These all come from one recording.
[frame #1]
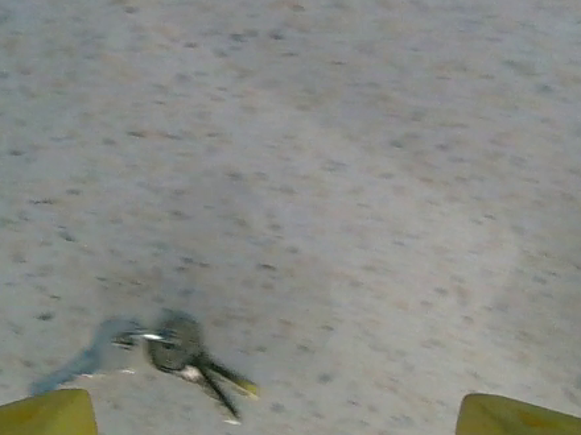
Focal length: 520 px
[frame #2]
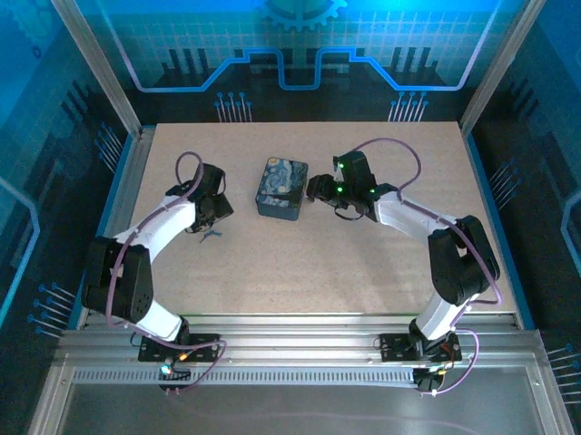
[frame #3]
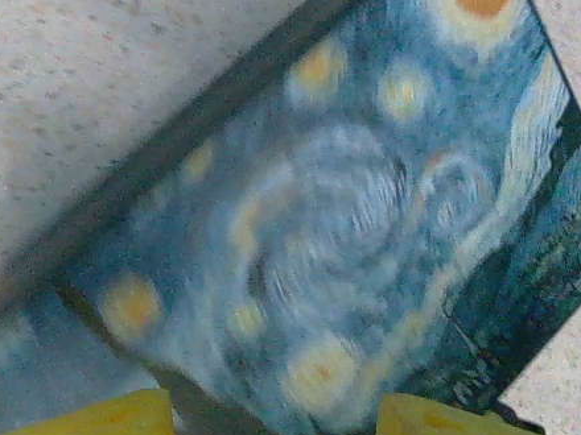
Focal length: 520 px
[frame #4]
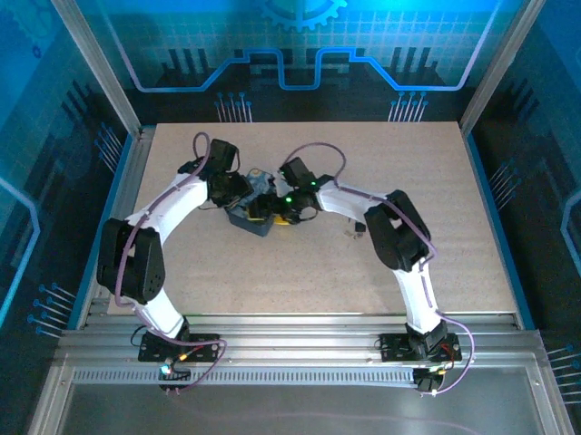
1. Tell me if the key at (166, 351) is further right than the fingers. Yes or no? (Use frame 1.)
no
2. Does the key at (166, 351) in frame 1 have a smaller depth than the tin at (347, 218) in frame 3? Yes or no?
no
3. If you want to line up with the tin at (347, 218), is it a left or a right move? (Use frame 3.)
right
